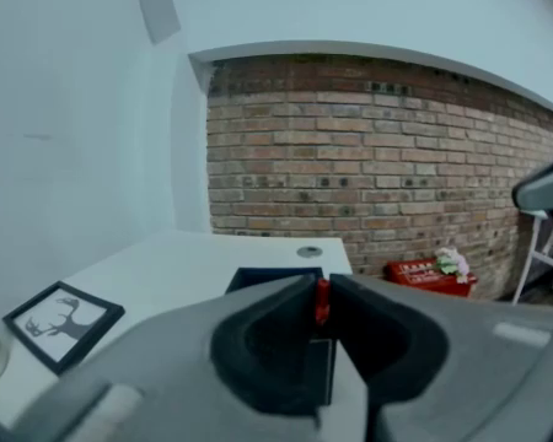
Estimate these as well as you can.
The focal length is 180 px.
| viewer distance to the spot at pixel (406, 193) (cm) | 61.2 |
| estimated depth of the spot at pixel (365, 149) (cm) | 59.9 |
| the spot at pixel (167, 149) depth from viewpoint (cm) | 52.5 |
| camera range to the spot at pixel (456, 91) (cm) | 43.2 |
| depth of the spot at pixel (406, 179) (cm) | 59.8 |
